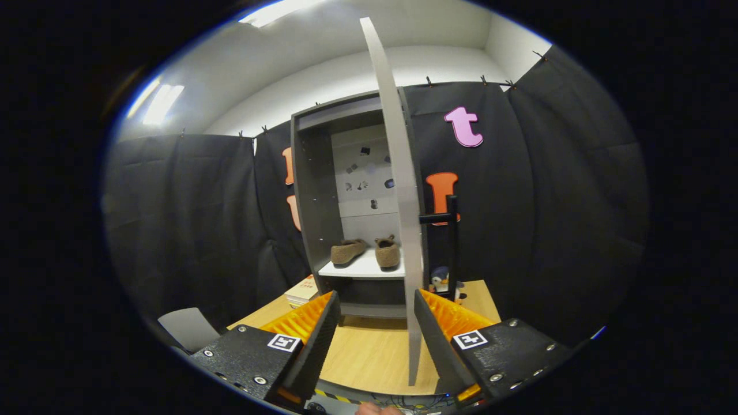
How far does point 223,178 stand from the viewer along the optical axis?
1.000 meters

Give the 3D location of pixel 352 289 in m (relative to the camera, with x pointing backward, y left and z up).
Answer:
(-0.770, 0.095, -0.377)

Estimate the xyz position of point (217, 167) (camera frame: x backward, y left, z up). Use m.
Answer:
(-0.952, 1.109, 0.388)

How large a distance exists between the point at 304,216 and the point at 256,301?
3.422 ft

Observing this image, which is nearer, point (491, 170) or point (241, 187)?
point (491, 170)

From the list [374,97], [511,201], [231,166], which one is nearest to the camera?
[374,97]

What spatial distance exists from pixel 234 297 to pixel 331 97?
199.7 cm

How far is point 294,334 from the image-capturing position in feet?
0.255

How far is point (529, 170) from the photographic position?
690 mm

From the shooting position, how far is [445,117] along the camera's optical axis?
79.6 centimetres

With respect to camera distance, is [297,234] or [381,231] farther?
[297,234]

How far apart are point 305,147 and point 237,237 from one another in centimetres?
93.5

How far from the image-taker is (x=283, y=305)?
0.836m

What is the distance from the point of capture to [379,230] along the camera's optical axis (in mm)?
785

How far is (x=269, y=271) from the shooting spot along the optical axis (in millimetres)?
1155

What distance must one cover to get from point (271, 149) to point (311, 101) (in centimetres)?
71.1

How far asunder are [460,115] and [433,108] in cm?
15.1

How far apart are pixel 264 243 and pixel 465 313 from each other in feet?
4.590

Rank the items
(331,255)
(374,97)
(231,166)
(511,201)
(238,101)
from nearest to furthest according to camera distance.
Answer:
(374,97) → (331,255) → (511,201) → (231,166) → (238,101)

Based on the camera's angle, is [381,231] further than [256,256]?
No

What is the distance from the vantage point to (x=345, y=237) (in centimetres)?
82.5

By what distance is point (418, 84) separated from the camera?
0.787m

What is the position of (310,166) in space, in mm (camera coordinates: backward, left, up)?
(-616, 223, 196)
